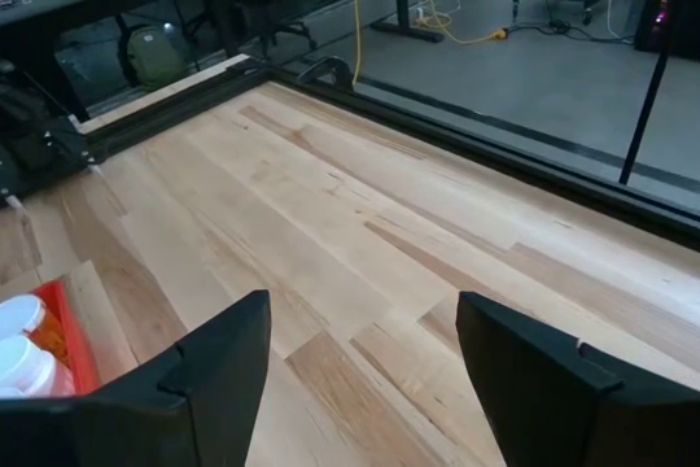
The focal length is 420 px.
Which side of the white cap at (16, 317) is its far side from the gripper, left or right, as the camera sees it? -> left
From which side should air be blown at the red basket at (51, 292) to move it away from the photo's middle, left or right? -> right
